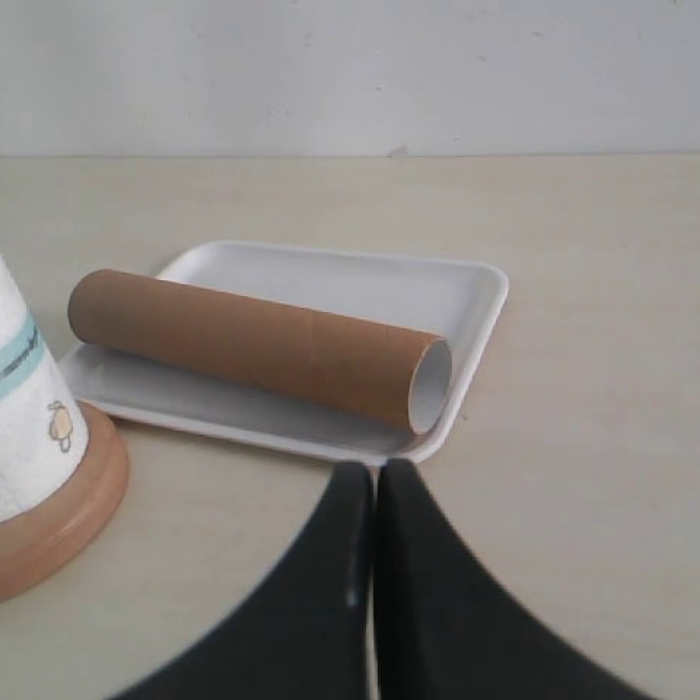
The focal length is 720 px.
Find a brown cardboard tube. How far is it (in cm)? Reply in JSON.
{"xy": [384, 372], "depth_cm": 35.4}
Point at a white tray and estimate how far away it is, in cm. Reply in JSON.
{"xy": [448, 298], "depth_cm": 49.2}
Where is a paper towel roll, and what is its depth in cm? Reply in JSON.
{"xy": [0, 430], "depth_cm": 32.9}
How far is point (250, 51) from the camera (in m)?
0.70
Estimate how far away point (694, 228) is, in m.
0.53
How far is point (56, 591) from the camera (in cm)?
33.9
